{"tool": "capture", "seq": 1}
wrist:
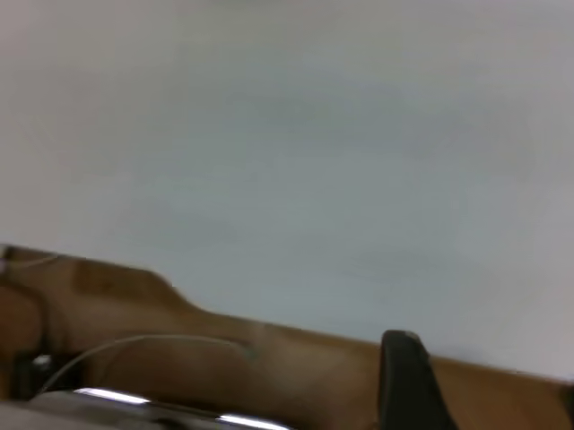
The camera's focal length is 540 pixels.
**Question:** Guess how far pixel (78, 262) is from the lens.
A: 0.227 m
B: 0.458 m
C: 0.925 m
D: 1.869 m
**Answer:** B

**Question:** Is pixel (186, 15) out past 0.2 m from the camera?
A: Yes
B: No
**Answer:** A

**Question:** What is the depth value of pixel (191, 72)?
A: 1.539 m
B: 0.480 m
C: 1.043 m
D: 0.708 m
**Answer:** B

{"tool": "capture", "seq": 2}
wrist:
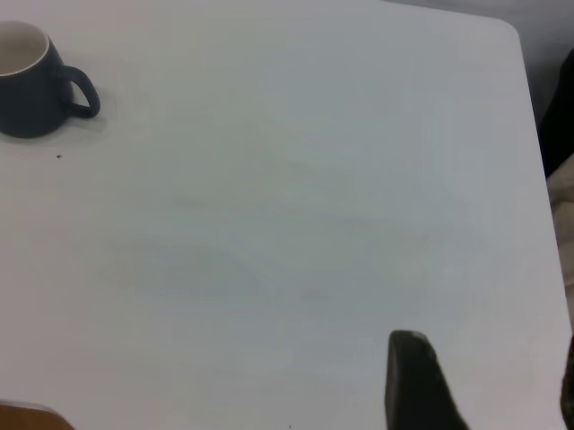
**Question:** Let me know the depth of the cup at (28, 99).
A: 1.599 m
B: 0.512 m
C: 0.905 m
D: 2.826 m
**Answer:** B

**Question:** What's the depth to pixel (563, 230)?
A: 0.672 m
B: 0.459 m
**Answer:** A

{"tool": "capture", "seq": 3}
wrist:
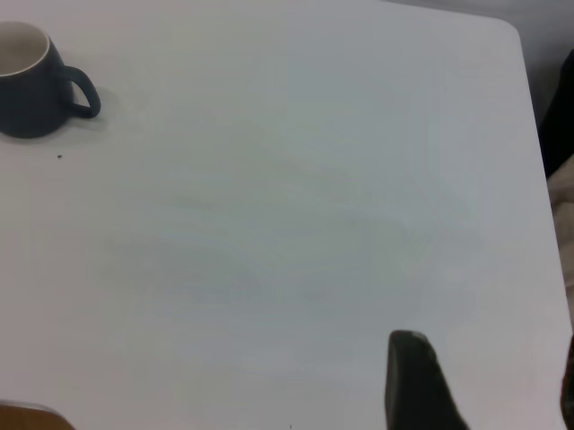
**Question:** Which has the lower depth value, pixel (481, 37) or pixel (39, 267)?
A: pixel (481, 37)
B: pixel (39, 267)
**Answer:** B

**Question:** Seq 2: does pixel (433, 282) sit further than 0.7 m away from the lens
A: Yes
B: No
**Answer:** B

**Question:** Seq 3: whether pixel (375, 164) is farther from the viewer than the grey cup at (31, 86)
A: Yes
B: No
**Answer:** A

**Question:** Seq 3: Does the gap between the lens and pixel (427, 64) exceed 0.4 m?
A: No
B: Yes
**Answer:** B

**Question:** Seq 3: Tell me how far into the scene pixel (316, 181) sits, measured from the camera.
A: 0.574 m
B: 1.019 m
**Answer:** A

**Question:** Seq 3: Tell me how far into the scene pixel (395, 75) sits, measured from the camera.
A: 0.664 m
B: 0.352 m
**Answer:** A

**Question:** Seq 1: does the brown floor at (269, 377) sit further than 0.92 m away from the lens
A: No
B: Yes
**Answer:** A

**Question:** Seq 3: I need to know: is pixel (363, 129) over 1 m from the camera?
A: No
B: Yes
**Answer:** A

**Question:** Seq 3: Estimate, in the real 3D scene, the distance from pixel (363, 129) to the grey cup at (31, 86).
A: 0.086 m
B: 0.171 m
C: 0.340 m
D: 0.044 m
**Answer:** C

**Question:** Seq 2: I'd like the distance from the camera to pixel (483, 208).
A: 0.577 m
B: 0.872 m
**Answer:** A

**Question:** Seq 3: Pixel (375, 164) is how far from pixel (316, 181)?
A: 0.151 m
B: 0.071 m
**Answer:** B

